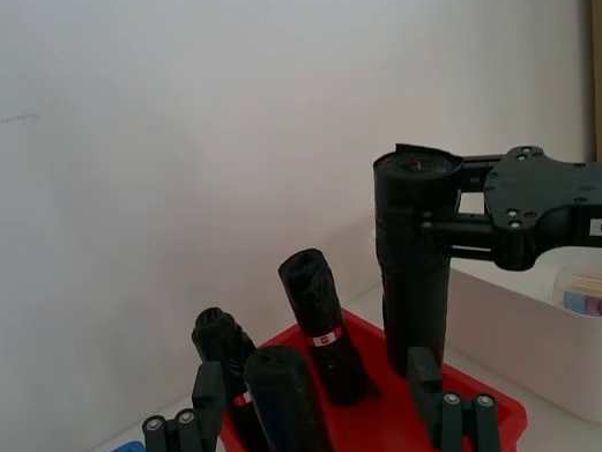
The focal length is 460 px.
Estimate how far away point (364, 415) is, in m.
0.436
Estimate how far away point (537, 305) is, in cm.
34.4
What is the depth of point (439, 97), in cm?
65.1
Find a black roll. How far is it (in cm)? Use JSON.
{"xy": [306, 275], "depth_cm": 39.3}
